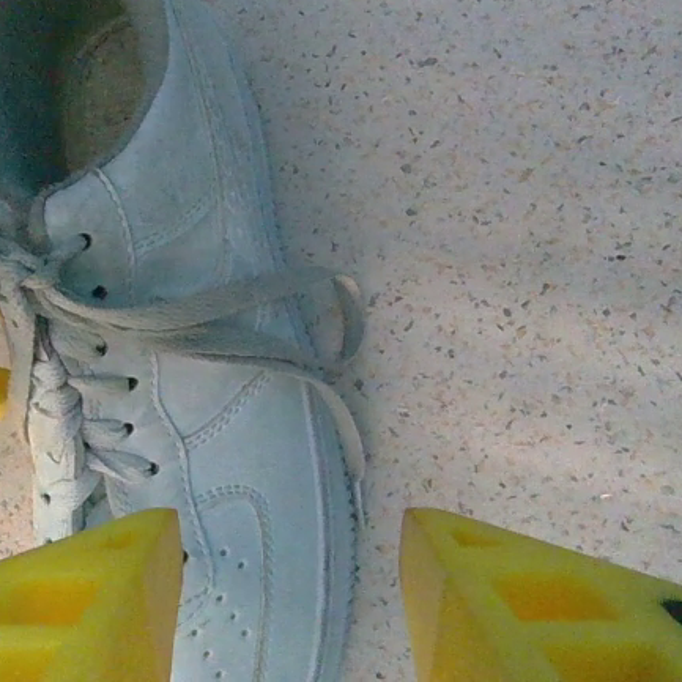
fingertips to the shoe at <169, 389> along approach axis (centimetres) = 7.4
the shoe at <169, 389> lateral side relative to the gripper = left
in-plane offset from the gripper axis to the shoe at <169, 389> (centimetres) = 3.2 left and 2.2 down
